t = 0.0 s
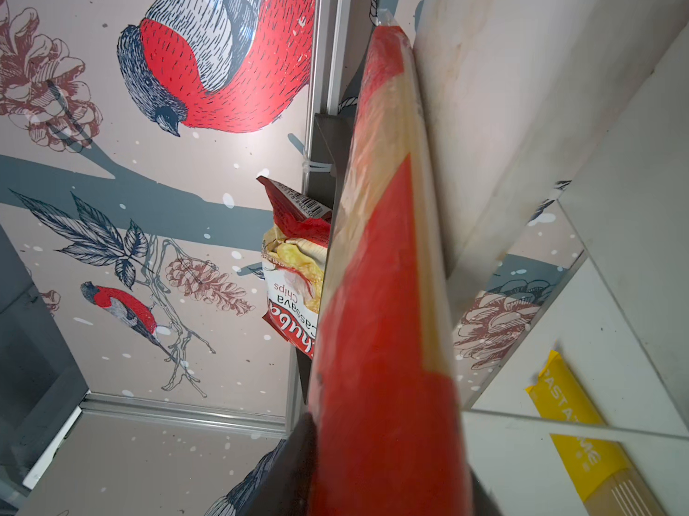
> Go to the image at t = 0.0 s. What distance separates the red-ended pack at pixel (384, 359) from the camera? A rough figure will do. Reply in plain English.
7 centimetres, roughly.
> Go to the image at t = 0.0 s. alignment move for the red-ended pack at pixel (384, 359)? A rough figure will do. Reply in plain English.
You'd go 0 centimetres right and 4 centimetres up.
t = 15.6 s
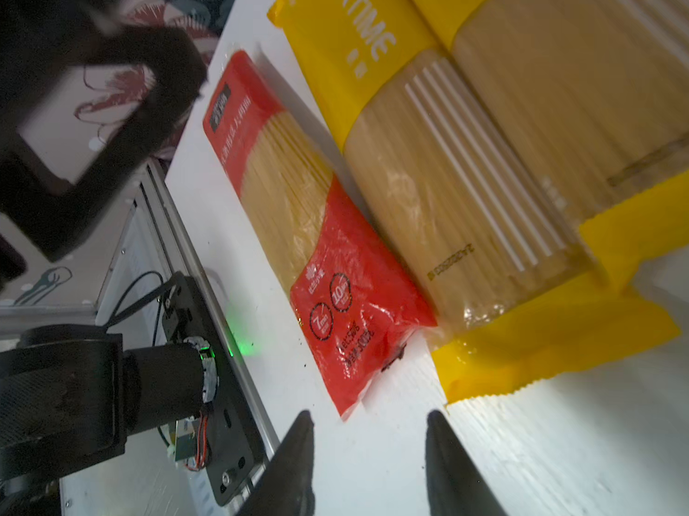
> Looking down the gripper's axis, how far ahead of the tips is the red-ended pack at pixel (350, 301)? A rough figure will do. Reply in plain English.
About 8 centimetres.
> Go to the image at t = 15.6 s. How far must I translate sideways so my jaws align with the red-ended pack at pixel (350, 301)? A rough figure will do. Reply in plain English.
It comes to 1 centimetre left.
